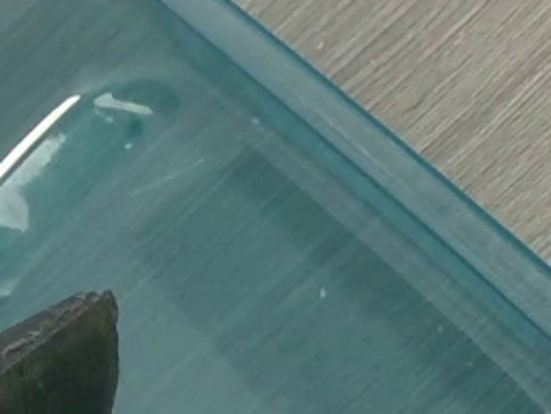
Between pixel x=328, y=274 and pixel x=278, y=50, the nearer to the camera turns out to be pixel x=278, y=50.
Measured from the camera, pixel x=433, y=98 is 33.8cm away.
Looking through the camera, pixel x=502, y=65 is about 33.0cm away.
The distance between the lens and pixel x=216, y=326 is 35.5cm.
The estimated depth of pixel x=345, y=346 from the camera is 33.5cm.
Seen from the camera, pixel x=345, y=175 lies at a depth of 34.6cm.
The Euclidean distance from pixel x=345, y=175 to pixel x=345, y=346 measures 6.2cm.
